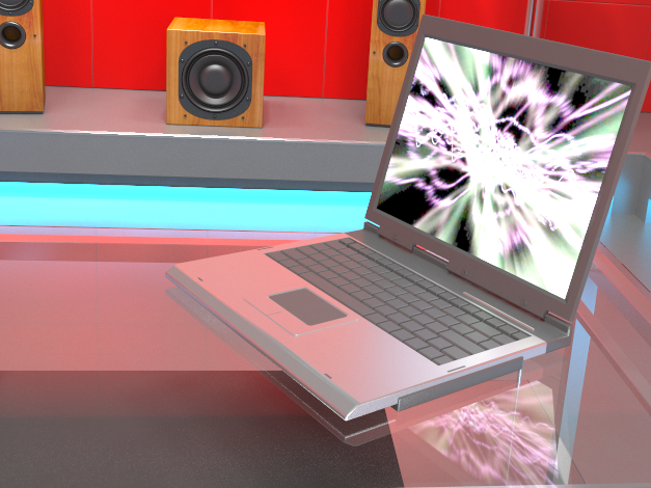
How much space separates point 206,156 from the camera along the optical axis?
338 cm

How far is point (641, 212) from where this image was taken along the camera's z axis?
11.6 feet

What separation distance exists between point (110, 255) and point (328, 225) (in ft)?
7.26

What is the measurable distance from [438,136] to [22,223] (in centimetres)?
237

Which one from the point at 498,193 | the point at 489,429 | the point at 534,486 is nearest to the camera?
the point at 534,486

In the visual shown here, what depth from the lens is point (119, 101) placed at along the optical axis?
383 centimetres

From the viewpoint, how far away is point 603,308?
1005 mm

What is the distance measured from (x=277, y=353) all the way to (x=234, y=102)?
9.00ft

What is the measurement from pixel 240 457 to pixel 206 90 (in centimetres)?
288

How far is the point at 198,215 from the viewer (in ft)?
10.9

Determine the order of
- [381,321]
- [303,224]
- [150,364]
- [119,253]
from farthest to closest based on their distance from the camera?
[303,224] → [119,253] → [381,321] → [150,364]

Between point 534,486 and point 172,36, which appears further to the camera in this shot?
point 172,36

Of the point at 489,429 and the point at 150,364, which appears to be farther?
the point at 150,364

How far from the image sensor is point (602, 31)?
162 inches

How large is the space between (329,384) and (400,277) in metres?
0.25

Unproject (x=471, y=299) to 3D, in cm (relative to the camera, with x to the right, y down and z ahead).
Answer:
(15, 6, 96)

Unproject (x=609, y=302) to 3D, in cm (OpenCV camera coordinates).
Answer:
(32, 7, 102)

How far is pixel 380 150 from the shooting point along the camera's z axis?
11.2ft

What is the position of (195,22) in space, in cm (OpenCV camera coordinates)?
(-51, -87, 359)

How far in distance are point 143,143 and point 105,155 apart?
0.47 feet

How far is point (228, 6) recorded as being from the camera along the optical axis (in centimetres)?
396

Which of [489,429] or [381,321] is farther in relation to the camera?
[381,321]

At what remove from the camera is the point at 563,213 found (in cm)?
91
